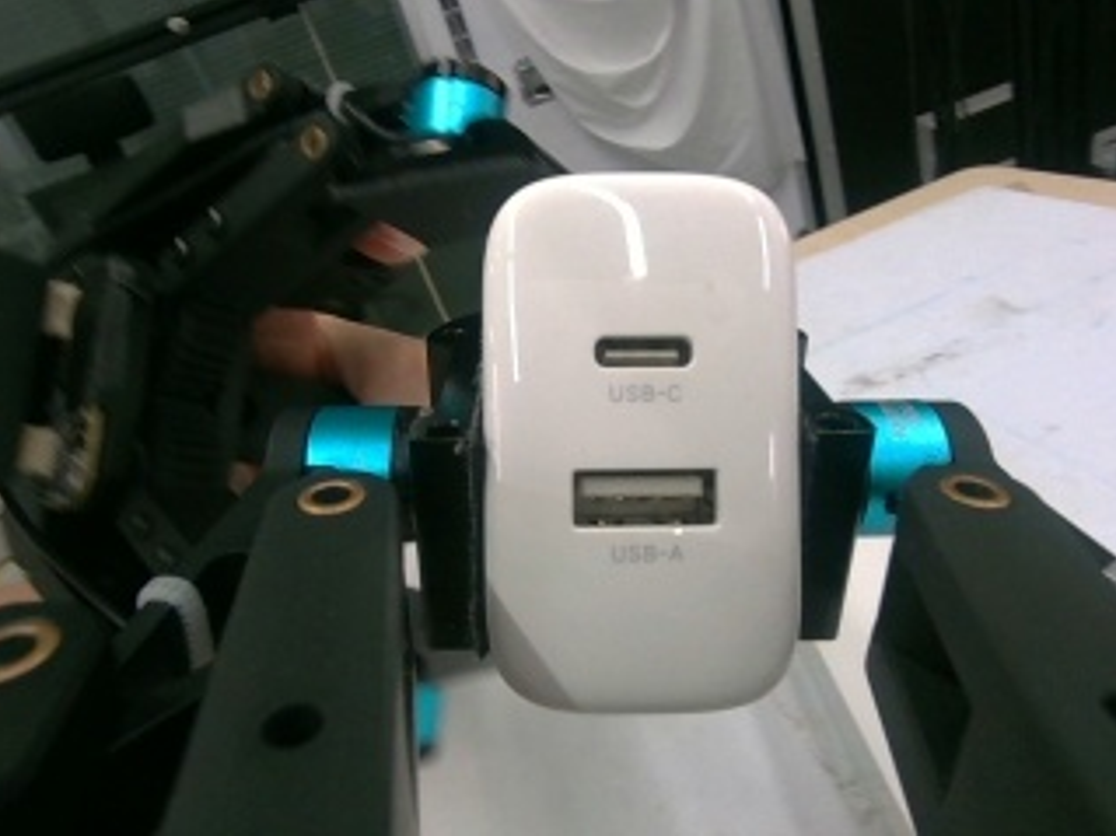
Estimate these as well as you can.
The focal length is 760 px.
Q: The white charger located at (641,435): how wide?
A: I'd put it at 35 mm.
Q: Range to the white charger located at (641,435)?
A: It's roughly 85 mm from the lens.
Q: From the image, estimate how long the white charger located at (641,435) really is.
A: About 61 mm, I think.
